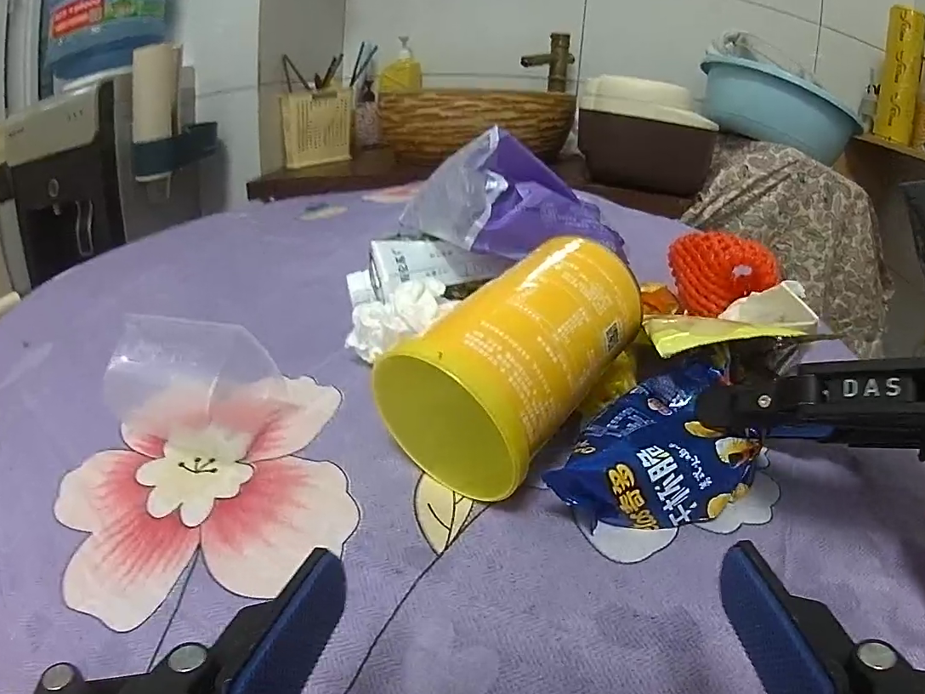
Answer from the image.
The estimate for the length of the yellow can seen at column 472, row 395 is 12.5 centimeters.
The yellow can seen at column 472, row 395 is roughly 5.9 centimeters across.
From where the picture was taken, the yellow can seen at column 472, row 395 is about 16.6 centimeters away.
